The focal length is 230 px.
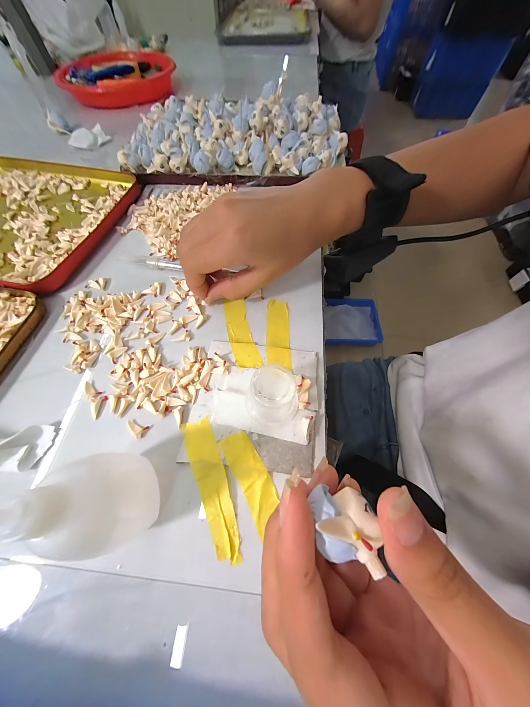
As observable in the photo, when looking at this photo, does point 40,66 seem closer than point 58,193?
No

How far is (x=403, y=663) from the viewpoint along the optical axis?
7.8cm

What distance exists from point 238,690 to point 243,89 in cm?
85.7

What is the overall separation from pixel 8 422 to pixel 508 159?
444 millimetres

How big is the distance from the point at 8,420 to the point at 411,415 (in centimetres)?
38.6

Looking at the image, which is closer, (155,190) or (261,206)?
(261,206)

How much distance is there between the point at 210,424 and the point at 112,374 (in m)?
0.093

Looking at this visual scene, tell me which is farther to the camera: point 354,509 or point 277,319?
point 277,319

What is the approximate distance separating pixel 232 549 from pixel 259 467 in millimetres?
45

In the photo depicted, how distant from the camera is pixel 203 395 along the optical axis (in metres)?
0.173

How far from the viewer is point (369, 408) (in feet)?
1.072

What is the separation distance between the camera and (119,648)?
0.115 metres

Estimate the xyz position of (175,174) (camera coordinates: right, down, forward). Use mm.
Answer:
(-117, -234, 297)

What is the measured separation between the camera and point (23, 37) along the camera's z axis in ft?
1.506

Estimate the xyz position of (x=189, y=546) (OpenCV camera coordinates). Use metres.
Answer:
(-0.045, 0.114, 0.134)

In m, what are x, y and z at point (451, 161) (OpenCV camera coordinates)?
(0.152, -0.156, 0.185)

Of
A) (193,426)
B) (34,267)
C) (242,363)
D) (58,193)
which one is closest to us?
(193,426)

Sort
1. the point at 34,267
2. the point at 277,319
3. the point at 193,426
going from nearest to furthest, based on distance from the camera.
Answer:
1. the point at 193,426
2. the point at 277,319
3. the point at 34,267

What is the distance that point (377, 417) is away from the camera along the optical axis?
1.054 ft

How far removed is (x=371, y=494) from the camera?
26.5 centimetres

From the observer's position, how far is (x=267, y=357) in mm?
186

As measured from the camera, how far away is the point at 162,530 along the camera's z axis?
0.450 ft

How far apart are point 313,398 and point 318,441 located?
30 millimetres
